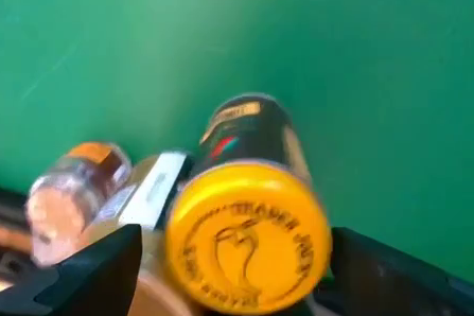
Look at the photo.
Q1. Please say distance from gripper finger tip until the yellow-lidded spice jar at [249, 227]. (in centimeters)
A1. From the end effector fingertips to the yellow-lidded spice jar at [249, 227] it is 1.6 centimetres.

